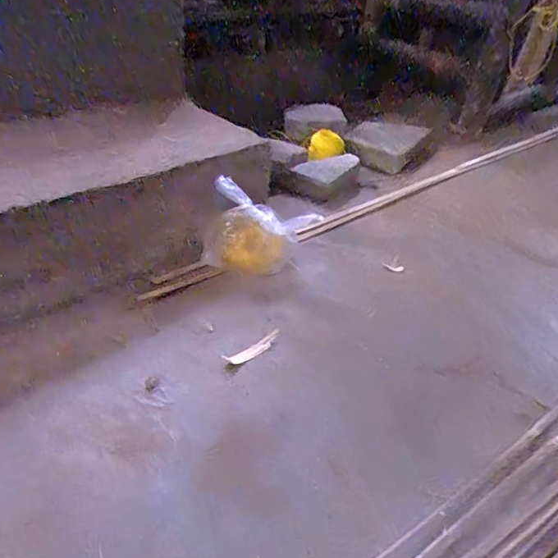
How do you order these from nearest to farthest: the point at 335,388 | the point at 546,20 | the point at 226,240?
the point at 335,388 → the point at 226,240 → the point at 546,20

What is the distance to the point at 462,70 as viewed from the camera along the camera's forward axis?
129.0 centimetres

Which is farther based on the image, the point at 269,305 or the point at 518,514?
the point at 269,305

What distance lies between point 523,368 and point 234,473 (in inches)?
19.16

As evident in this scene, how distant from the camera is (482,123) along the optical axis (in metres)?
1.375

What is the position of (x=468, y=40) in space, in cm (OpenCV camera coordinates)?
(50.2, -63.0, 124.1)

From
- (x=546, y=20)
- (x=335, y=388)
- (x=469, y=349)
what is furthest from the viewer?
(x=546, y=20)

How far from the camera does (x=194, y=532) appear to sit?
0.532m

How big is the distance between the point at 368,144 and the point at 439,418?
2.934ft

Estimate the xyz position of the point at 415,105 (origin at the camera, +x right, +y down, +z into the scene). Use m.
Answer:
(0.387, -0.492, 1.328)

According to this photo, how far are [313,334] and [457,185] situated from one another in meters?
0.748

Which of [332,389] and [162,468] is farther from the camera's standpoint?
[332,389]

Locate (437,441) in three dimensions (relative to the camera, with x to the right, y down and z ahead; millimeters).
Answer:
(214, 220, 630)

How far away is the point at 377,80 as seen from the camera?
4.181ft

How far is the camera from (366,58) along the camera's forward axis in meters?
1.218

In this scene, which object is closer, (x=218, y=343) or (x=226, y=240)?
(x=218, y=343)

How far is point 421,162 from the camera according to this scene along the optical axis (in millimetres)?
1407

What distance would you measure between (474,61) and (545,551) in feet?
3.916

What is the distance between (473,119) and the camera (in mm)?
1364

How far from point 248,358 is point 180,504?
24.1cm

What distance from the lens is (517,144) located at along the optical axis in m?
1.524

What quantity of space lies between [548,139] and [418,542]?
60.81 inches

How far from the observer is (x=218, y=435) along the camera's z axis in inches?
24.94
